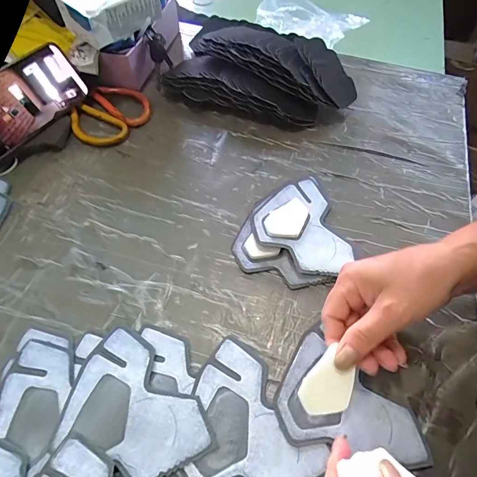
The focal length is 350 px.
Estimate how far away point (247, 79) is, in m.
0.47
